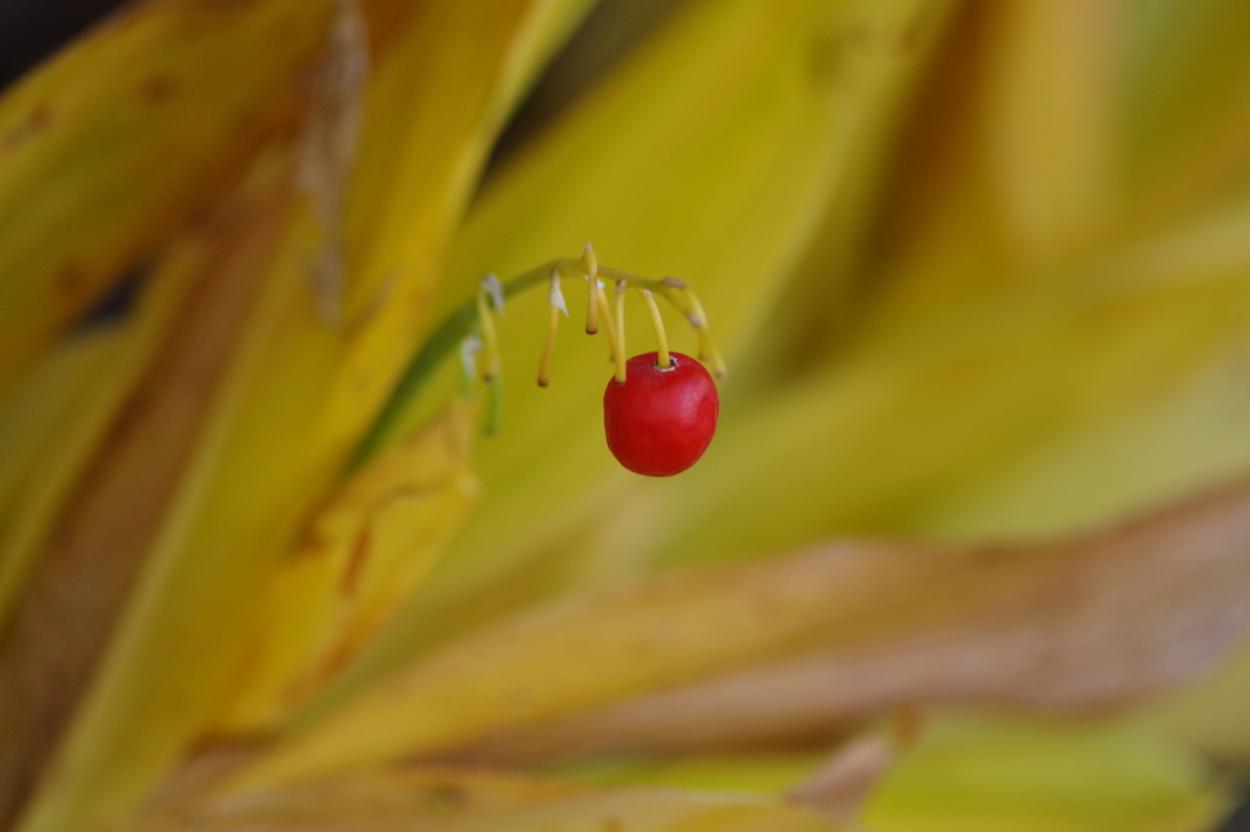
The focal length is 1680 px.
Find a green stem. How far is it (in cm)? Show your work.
Pixel: (435, 358)
Edge pixels: (348, 472), (553, 260)
Size in the image = sqrt((553 - 348)^2 + (472 - 260)^2) = 295 px
Real size ≈ 2.4 cm
Depth = focal length * real size / size in the image = 1680 * 2.4 / 295 = 13.7 cm
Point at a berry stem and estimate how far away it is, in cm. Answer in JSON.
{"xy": [659, 331], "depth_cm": 11.5}
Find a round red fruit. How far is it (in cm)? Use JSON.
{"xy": [661, 415], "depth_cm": 11.4}
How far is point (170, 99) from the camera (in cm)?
14.3
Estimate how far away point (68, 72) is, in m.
0.135
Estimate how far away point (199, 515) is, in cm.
15.1
